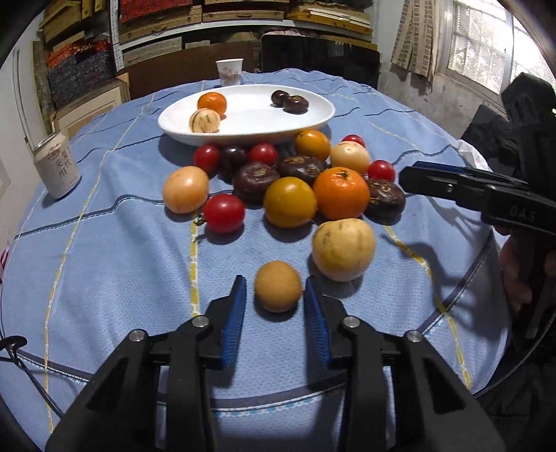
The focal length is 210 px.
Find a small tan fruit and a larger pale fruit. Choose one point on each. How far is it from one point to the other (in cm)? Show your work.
Small tan fruit: at (278, 287), depth ≈ 10.7 cm
Larger pale fruit: at (343, 248), depth ≈ 10.8 cm
Gap in the image plane ≈ 3.9 cm
Depth gap = 10.8 − 10.7 = 0.1 cm
Total distance = √(gap in the image plane² + depth gap²) = √(3.9² + 0.1²) = 3.9 cm
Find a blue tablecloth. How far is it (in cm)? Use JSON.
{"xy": [104, 264], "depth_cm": 13.1}
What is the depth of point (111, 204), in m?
0.18
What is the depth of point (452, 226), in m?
0.16
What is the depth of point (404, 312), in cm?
11.2
